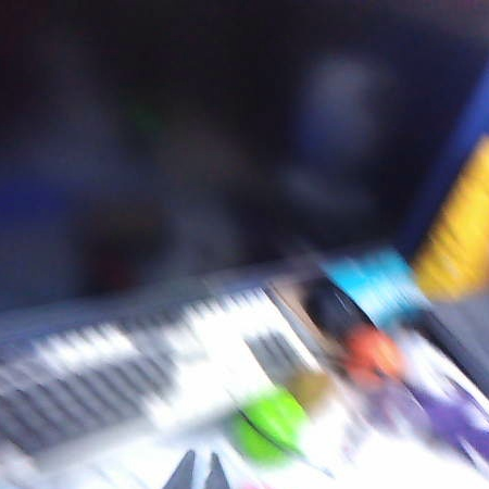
### Give the straight-line distance between the green ball seen at (x=267, y=431) and the tool tip. Reply in plain English.
Approximately 44.2 centimetres.

